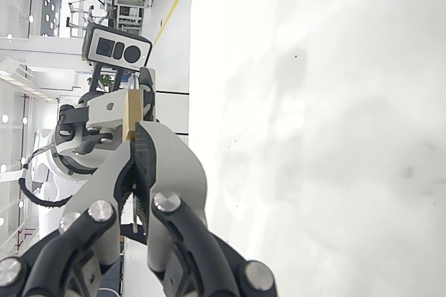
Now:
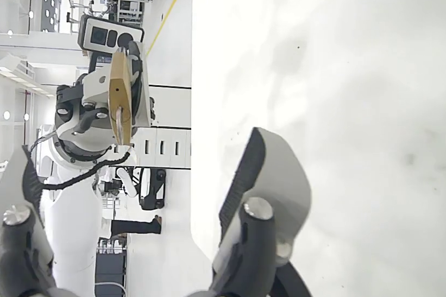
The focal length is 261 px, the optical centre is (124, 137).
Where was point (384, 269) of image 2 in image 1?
[383, 283]
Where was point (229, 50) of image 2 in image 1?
[227, 57]
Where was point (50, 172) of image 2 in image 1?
[46, 178]
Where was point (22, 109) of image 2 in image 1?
[20, 112]
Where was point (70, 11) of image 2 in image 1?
[70, 15]
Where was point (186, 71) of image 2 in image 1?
[184, 77]
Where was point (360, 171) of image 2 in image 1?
[359, 183]
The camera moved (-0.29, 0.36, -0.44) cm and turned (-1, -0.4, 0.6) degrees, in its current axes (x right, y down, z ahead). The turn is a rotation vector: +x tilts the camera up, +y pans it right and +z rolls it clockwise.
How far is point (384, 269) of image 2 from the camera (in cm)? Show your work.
Same point in image 1: (383, 283)
Lens distortion: too large to triangulate
Depth ~ 17.8 cm
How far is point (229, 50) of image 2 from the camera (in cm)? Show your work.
Same point in image 1: (227, 57)
Lens distortion: small
Without the rotation = (227, 57) rotated by (1, 0.4, -0.6) degrees = (229, 51)
Disparity in y = 51 - 50 = 1 px, too small to triangulate
Depth ~ 43.5 cm
